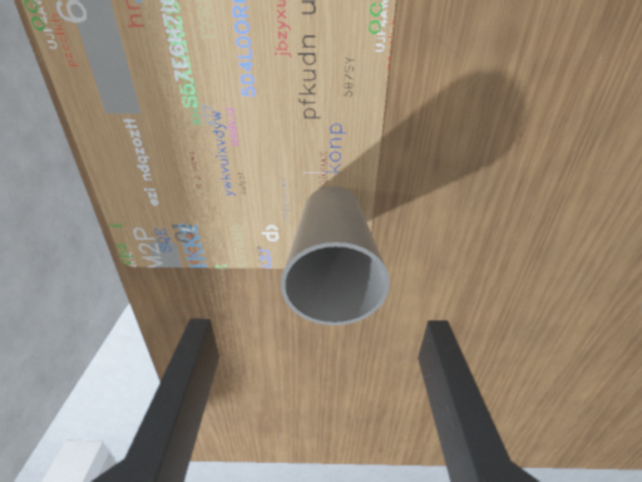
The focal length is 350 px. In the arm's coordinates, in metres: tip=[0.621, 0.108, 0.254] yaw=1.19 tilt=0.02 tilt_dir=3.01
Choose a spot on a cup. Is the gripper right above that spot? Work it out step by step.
Cup: pixel (334, 270)
Going straight down, the gripper lands at: (322, 128)
Offset right in the image ≈ 0.012 m
Offset up in the image ≈ -0.106 m
Image right, in the arm's axes = (cos(yaw), sin(yaw)) = (cos(1.19), sin(1.19)) = (0.372, 0.928)
Image up, in the arm's axes = (-sin(yaw), cos(yaw)) = (-0.928, 0.372)
Move = offset right * image right + offset up * image up = 0.012 * (0.372, 0.928) + (-0.106) * (-0.928, 0.372) = (0.103, -0.028) m
New position = tip + move = (0.621, 0.108) + (0.103, -0.028) = (0.724, 0.080) m
Length of the move = sqrt(0.103^2 + (-0.028)^2) = 0.107 m
Lined up (within 0.02 m)? 0.107 >= 0.02, so no
